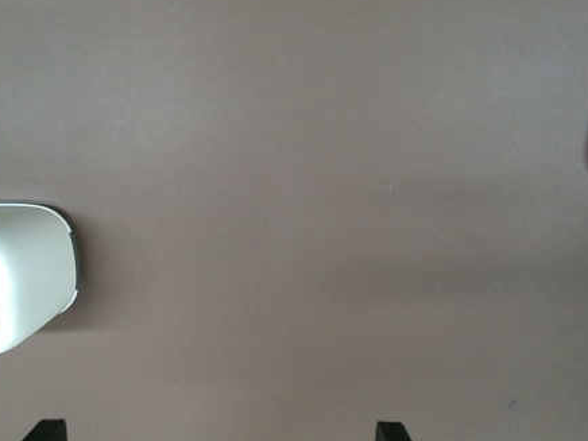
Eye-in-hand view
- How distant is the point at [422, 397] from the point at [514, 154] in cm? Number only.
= 31.2
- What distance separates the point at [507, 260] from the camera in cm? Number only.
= 63.6
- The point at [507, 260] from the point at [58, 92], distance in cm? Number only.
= 55.5
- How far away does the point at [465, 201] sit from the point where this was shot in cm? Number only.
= 62.3
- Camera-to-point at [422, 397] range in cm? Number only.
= 65.7
